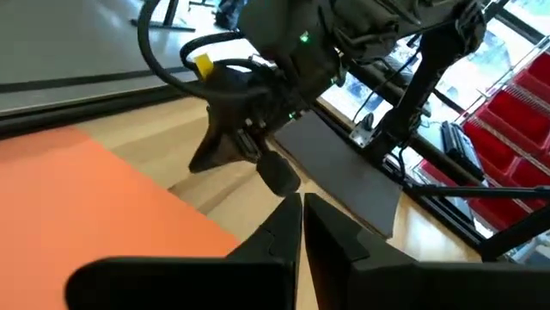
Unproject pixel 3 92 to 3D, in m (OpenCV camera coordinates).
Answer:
(-1.304, -0.309, 1.309)

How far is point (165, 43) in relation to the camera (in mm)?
2449

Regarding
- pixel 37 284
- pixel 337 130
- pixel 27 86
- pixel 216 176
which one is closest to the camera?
pixel 37 284

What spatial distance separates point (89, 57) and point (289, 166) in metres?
2.052

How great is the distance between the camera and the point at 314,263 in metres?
0.084

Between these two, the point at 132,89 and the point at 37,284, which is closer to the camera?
the point at 37,284

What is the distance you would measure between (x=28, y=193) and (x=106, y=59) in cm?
196.3

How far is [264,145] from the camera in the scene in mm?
295

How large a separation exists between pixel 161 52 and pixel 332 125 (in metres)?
2.063

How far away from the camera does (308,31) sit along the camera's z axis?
0.783 feet

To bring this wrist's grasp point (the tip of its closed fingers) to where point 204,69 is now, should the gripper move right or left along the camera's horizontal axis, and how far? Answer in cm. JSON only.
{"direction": "left", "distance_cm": 7.7}

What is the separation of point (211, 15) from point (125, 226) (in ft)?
11.890

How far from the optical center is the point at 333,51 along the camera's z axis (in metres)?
0.278

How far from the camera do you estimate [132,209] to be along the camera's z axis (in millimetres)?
310

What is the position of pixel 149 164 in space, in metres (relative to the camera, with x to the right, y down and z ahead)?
(-0.168, 0.009, 0.363)

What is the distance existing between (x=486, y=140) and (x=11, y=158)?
2533mm

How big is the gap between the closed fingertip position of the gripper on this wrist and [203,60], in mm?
193

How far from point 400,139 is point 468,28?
30.5 cm

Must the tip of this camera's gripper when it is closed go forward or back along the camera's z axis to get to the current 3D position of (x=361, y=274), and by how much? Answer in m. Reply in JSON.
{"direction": "back", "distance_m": 0.057}

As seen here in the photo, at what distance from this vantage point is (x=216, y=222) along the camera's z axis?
1.165 feet

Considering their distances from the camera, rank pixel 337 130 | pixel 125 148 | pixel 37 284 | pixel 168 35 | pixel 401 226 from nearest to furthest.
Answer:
pixel 37 284 < pixel 125 148 < pixel 401 226 < pixel 337 130 < pixel 168 35

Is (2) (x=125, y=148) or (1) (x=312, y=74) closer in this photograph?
(1) (x=312, y=74)

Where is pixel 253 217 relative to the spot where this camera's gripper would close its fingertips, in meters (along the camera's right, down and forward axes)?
(-0.045, 0.064, 0.281)

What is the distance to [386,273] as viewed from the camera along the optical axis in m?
0.044

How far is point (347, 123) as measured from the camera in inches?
31.87

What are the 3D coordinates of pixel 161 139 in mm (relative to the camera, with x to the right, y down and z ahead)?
(-170, -26, 404)

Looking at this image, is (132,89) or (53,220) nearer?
(53,220)
